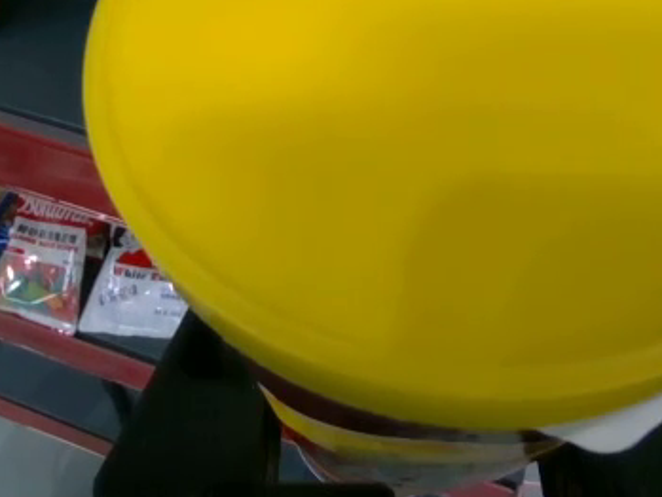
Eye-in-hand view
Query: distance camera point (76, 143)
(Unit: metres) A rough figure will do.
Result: 0.32 m
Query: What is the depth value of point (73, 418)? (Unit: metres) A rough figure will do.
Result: 1.06 m
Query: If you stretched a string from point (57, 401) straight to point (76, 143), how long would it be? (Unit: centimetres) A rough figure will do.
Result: 88 cm
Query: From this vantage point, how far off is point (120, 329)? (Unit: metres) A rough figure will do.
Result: 0.70 m
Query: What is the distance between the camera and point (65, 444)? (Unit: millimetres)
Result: 1148 mm
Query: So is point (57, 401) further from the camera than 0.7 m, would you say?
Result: yes
